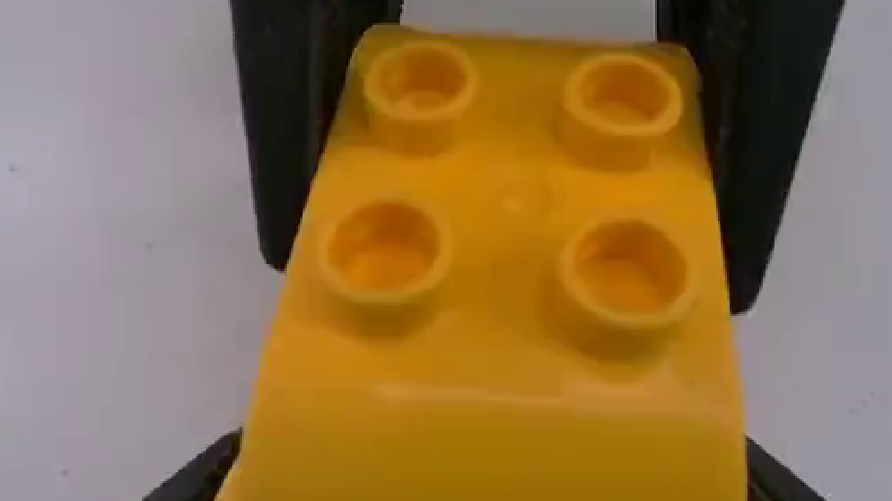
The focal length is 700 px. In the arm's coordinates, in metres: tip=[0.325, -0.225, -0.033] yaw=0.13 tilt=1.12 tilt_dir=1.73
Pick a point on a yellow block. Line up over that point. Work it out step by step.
Yellow block: at (512, 334)
Where the gripper would land: (476, 467)
Offset right in the picture ~ 0.005 m
Offset up in the picture ~ -0.006 m, after correcting for the viewing angle (in raw pixels, the point is above the landing spot)
Picture right, in the arm's axes = (cos(yaw), sin(yaw)) = (cos(0.13), sin(0.13)) = (0.992, 0.130)
Picture up, in the arm's axes = (-sin(yaw), cos(yaw)) = (-0.130, 0.992)
Move = offset right * picture right + offset up * picture up = 0.005 * (0.992, 0.130) + (-0.006) * (-0.130, 0.992) = (0.006, -0.005) m
Target = tip + move = (0.325, -0.225) + (0.006, -0.005) = (0.331, -0.230) m
Distance to move = sqrt(0.006**2 + (-0.005)**2) = 0.008 m
Already lined up (within 0.02 m)? 0.008 < 0.02, so yes
